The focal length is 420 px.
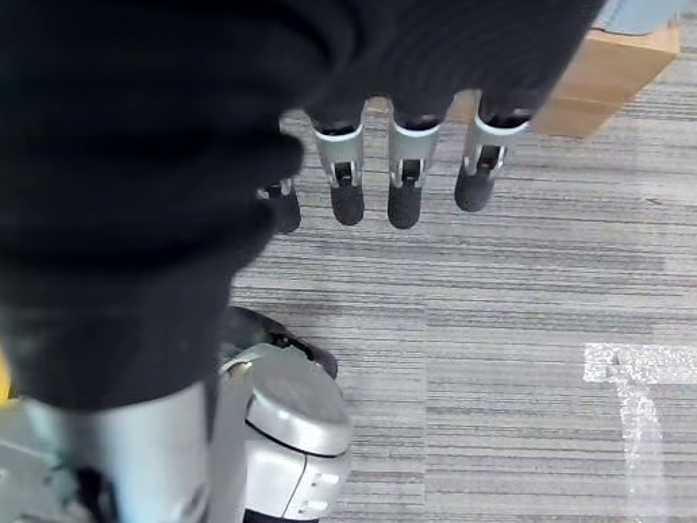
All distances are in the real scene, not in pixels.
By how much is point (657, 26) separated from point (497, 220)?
0.821 feet

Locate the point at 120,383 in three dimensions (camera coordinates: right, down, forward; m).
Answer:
(-0.055, 0.029, 0.101)

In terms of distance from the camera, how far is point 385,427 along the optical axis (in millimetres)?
524

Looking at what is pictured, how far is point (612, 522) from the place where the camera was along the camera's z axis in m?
0.513

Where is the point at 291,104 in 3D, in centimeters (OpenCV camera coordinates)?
(-1.0, -2.7, 7.6)

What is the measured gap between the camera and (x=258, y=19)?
0.063m

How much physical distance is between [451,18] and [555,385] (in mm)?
558

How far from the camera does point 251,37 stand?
0.063 m

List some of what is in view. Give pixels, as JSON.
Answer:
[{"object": "grey carpet", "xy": [539, 346]}]

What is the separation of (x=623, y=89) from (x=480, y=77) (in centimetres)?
54.1

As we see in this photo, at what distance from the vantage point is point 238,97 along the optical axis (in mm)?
67

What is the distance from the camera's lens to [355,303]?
21.76 inches

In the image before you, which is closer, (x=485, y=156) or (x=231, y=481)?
(x=485, y=156)

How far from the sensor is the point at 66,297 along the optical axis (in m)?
0.088

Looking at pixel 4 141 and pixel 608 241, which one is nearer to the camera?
pixel 4 141

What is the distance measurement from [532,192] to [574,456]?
34.2cm

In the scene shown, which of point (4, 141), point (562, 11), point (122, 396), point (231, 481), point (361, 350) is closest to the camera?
point (4, 141)

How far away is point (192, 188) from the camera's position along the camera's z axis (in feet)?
0.245
